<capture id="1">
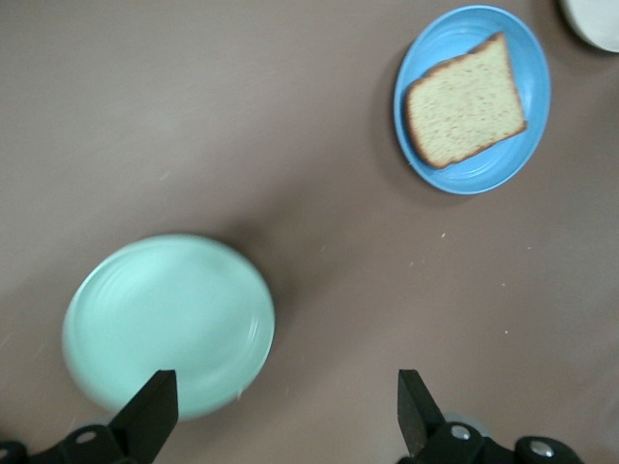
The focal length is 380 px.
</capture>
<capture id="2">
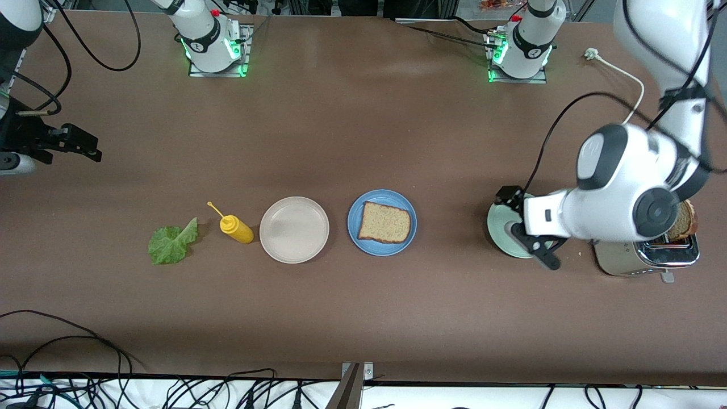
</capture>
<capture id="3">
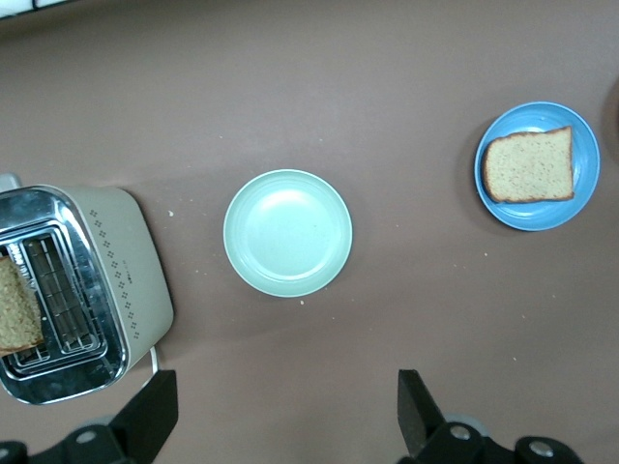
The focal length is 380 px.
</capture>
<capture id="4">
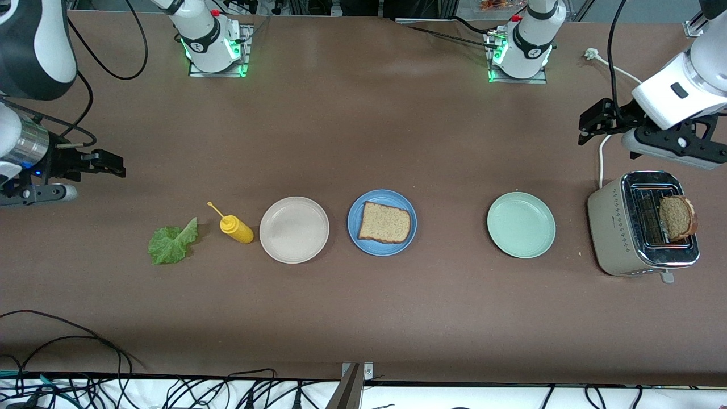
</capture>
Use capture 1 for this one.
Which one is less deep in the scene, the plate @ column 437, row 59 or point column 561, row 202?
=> The plate @ column 437, row 59.
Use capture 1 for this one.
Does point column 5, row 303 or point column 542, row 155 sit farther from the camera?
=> Point column 542, row 155.
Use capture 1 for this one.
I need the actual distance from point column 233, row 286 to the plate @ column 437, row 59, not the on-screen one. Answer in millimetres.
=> 337 millimeters.
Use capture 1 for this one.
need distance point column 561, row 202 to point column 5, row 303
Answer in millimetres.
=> 663 millimeters.
